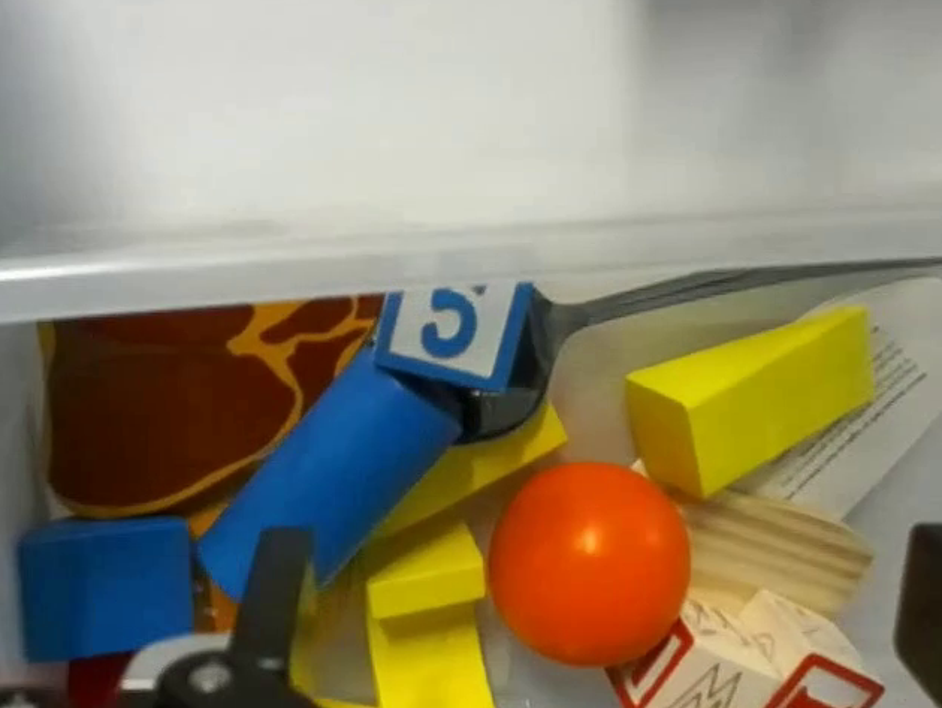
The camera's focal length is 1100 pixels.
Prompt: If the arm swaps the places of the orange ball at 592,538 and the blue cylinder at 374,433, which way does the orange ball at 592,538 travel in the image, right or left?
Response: left

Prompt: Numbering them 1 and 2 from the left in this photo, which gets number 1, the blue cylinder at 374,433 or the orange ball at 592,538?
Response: the blue cylinder

